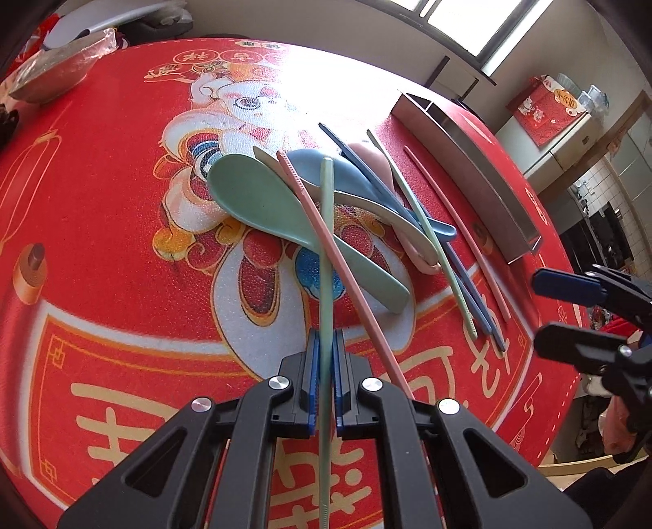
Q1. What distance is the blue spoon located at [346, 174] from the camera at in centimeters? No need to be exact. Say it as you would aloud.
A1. sixteen centimetres

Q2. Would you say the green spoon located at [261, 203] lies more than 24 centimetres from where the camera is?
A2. no

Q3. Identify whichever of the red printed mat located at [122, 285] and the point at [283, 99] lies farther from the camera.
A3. the point at [283, 99]

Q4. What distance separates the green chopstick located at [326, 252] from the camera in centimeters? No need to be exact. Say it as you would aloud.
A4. twelve centimetres

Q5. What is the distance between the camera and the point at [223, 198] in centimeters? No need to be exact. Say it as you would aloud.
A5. thirteen centimetres

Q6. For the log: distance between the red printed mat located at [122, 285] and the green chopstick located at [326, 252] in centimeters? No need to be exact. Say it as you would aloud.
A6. eleven centimetres

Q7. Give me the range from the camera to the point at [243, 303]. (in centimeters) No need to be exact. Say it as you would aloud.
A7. thirteen centimetres

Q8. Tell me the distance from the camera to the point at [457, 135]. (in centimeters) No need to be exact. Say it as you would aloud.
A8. thirty-one centimetres

